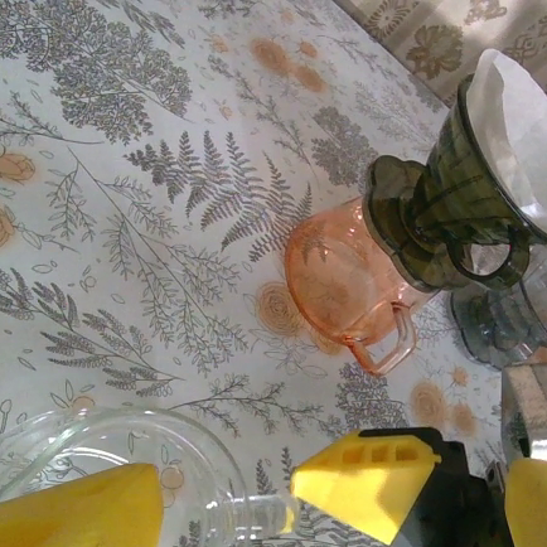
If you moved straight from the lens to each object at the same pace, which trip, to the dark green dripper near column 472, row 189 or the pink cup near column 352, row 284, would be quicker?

the dark green dripper

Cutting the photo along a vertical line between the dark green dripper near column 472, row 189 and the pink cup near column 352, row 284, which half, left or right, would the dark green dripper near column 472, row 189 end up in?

right

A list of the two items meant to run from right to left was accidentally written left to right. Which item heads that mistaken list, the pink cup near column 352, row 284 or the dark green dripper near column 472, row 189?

the pink cup

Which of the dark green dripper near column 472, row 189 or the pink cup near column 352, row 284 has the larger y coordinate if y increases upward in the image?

the dark green dripper

